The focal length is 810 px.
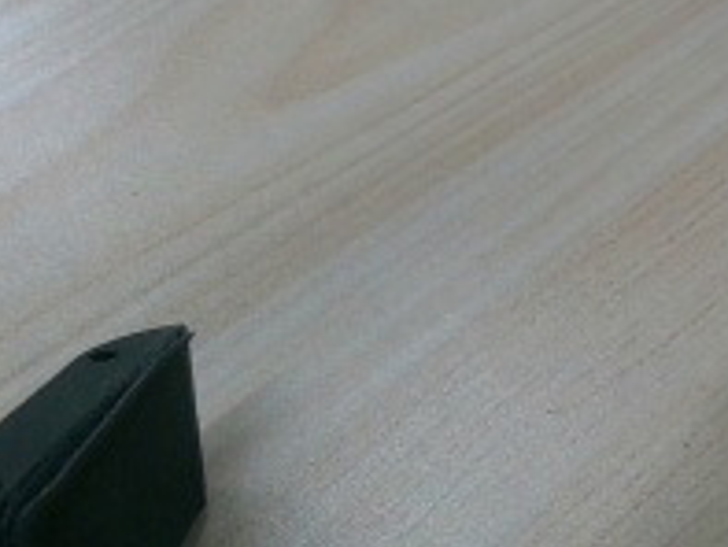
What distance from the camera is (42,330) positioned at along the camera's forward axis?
11.9cm

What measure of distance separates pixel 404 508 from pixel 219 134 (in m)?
0.07

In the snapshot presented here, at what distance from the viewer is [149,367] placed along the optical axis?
0.08 meters

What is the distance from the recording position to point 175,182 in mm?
131

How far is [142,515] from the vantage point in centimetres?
7.7

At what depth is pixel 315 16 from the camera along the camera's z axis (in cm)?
14.9

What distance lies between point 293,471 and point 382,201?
4.4 centimetres

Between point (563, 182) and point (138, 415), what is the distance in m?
0.08

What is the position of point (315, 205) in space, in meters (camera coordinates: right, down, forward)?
(-0.007, -0.010, 0.126)

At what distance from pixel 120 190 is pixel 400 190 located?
0.04m

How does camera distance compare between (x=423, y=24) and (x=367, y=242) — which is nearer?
(x=367, y=242)

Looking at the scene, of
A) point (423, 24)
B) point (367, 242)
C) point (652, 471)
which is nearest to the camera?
point (652, 471)

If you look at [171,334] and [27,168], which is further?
[27,168]

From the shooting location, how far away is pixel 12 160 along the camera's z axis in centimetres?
13.6

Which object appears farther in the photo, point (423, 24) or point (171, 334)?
point (423, 24)

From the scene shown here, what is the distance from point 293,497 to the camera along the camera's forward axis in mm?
102

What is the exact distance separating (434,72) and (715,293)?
61 millimetres

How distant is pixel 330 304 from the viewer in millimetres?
117

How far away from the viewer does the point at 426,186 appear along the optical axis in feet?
0.41

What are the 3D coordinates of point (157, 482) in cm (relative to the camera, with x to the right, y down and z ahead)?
(-2.0, 2.0, 8.0)

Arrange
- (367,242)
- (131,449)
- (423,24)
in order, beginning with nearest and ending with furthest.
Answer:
(131,449)
(367,242)
(423,24)

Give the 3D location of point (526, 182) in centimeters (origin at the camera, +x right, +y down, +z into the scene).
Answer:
(2.6, -1.4, 12.5)

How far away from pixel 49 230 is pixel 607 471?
8.9 cm
